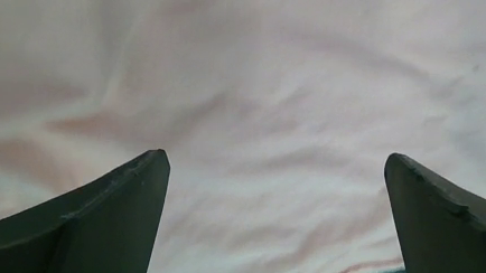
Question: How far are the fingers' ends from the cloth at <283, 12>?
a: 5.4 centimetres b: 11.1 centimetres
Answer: b

